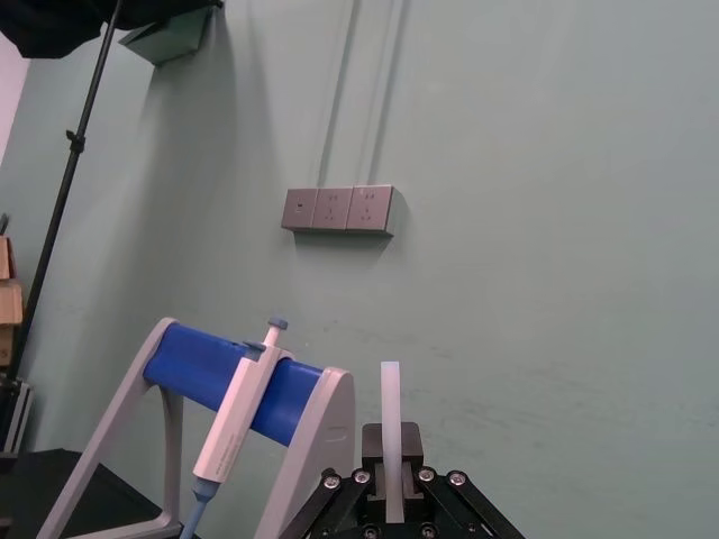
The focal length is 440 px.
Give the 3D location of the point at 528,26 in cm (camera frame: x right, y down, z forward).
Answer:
(28.9, -43.9, 76.9)

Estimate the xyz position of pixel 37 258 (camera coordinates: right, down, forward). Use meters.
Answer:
(-1.284, -0.070, 1.725)

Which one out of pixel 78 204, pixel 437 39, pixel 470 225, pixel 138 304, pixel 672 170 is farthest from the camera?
pixel 78 204

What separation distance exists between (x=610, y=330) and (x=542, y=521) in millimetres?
279

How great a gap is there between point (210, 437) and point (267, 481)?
1.892 feet

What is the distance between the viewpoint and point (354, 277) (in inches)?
33.87

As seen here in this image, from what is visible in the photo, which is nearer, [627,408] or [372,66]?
[627,408]

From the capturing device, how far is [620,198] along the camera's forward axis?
0.634 m

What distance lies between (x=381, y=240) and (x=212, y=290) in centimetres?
48.3

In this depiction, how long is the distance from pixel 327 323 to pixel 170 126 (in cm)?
91.4

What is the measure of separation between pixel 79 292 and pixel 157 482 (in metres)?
0.761

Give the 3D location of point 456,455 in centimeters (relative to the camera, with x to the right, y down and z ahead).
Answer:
(14.4, 27.7, 68.2)

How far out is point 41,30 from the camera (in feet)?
3.560

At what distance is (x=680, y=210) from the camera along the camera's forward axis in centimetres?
59.3

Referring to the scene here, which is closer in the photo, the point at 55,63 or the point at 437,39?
the point at 437,39

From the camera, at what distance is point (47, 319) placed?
5.107 feet

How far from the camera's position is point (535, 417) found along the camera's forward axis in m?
0.634

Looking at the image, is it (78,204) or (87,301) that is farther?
(78,204)

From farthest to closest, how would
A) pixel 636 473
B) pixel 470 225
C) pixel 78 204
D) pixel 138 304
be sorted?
pixel 78 204 > pixel 138 304 > pixel 470 225 > pixel 636 473

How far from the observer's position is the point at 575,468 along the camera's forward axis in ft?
1.944

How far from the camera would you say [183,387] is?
466 millimetres

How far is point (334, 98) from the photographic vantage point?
991 millimetres

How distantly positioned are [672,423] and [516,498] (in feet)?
0.745
